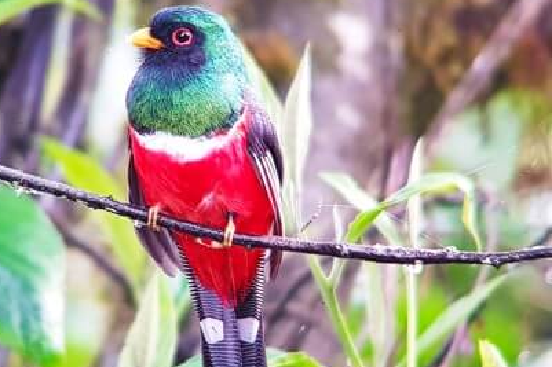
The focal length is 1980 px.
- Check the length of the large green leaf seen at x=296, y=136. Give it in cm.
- 10.2 cm
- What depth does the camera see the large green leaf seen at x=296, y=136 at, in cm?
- 109.2 cm
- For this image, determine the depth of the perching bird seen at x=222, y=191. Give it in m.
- 1.069 m
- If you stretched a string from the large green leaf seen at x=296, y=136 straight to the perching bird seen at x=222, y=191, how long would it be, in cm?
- 5.6 cm
